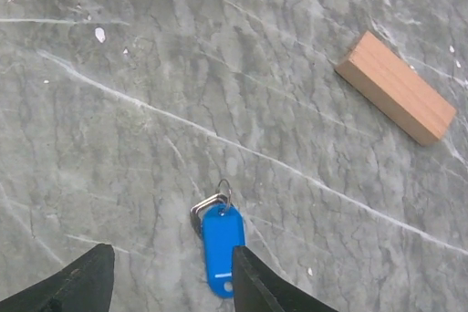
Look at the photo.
forward reach from the gripper tips to the blue tag ... 4.6 cm
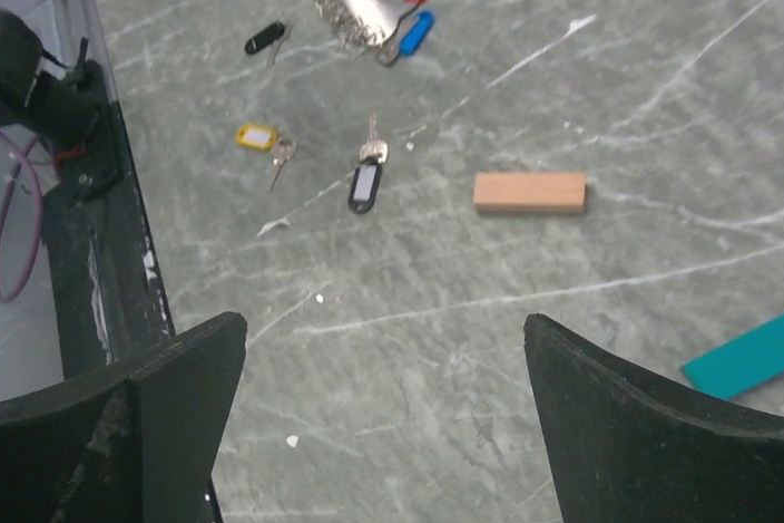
forward reach from the gripper tips to the blue-tagged key seen at (419,32) ... 35.1 cm
